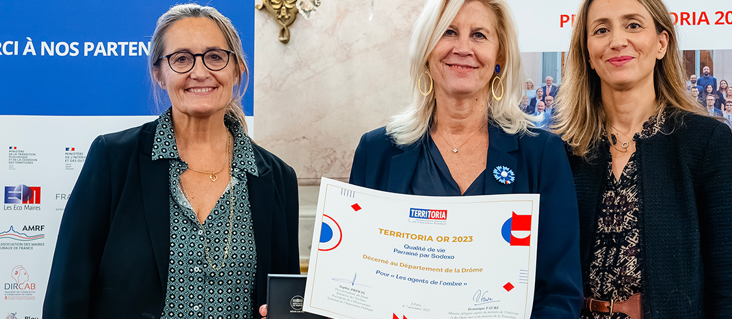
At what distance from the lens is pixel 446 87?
212 cm

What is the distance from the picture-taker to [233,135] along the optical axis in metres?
2.50

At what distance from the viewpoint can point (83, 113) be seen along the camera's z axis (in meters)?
3.24

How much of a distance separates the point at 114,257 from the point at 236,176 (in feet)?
1.64

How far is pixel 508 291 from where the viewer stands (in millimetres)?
1843

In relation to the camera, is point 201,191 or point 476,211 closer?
point 476,211

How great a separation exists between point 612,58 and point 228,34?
1.47 meters

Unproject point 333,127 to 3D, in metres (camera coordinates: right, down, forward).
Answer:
(-0.18, -0.18, 3.52)

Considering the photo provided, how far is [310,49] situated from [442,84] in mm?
1544

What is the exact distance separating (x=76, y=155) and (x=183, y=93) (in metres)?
1.30

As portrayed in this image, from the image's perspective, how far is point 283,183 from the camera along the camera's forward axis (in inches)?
97.7

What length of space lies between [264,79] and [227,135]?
110 cm

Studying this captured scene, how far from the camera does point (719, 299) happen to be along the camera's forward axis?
2097 mm

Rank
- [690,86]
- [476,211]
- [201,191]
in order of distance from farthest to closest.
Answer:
[690,86] → [201,191] → [476,211]

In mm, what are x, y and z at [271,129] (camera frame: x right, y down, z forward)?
(-536, -172, 3522)

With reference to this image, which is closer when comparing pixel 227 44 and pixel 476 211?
pixel 476 211

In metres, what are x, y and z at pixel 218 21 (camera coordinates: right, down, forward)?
(-0.56, -0.53, 2.38)

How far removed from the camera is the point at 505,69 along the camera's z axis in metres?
2.18

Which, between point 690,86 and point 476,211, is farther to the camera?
point 690,86

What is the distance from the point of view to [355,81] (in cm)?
352

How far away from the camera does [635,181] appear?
2.20m

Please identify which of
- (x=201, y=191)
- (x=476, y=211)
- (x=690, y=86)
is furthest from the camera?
(x=690, y=86)

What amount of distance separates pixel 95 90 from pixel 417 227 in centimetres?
214
